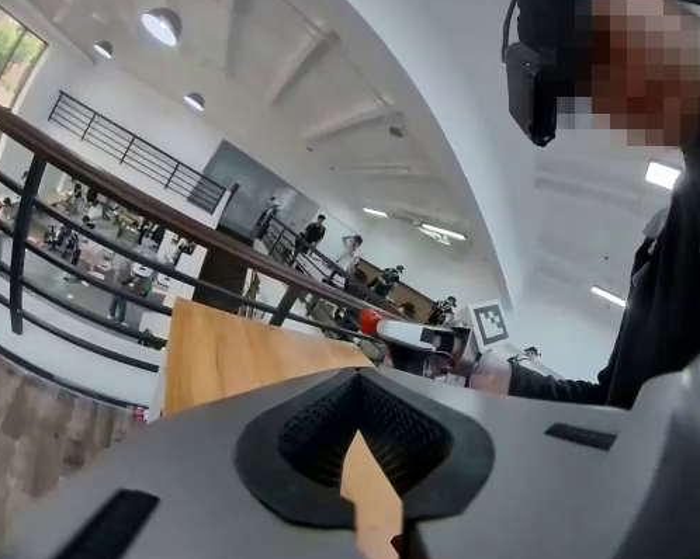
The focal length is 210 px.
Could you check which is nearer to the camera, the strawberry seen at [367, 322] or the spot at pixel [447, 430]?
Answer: the spot at pixel [447, 430]
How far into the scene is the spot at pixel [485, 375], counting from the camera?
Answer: 0.267 metres
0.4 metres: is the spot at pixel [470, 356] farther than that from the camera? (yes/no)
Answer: no
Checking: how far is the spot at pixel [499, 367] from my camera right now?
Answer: 0.267 metres
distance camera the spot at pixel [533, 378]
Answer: 0.252 metres
